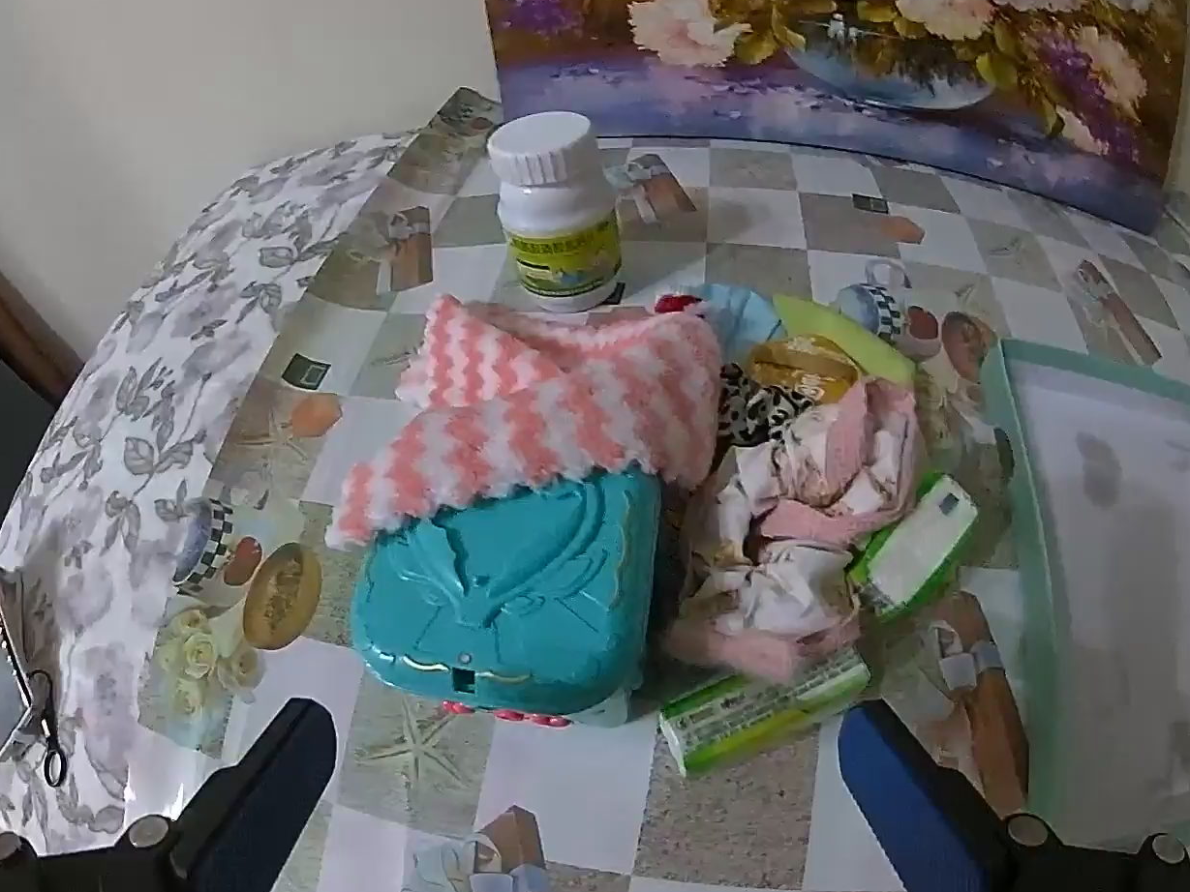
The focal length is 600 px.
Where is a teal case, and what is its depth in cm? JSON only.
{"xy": [519, 601], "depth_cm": 14.9}
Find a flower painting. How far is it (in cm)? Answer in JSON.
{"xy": [820, 50], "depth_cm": 30.8}
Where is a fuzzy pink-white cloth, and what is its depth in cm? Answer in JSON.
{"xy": [525, 400], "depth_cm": 17.3}
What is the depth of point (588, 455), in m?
0.159
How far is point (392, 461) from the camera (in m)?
0.167
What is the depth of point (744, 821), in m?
0.193
